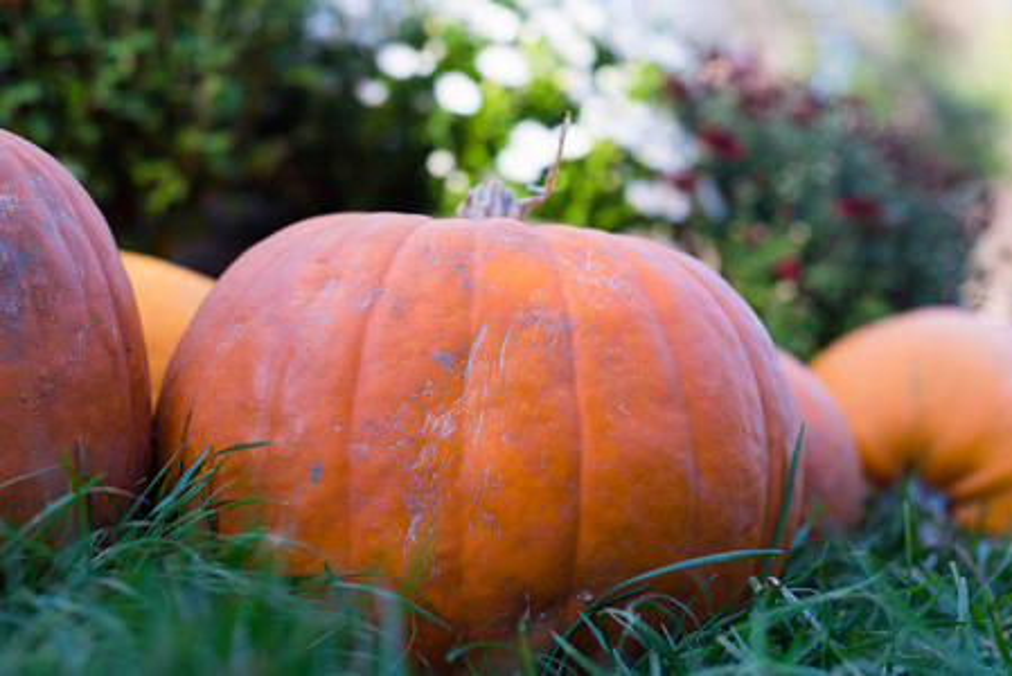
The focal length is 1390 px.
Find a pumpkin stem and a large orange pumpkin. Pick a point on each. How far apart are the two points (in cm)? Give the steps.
Pumpkin stem: pixel (506, 199), depth ≈ 79.6 cm
Large orange pumpkin: pixel (487, 413), depth ≈ 66.4 cm
Gap in the image plane ≈ 11.6 cm
Depth gap = 79.6 − 66.4 = 13.2 cm
Straight-line distance = √(gap in the image plane² + depth gap²) = √(11.6² + 13.2²) = 17.6 cm
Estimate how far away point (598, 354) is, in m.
0.683
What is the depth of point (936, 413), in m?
1.089
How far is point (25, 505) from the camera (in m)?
0.630
